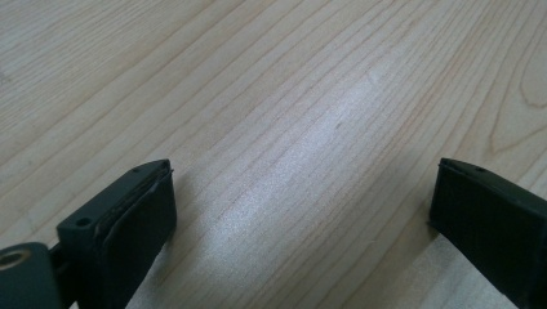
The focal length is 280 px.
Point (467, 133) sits 11.0 centimetres from the camera.
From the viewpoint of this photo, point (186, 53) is 12.3 centimetres away.
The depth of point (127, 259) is 6.4 centimetres.
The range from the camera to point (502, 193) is 6.4 centimetres.
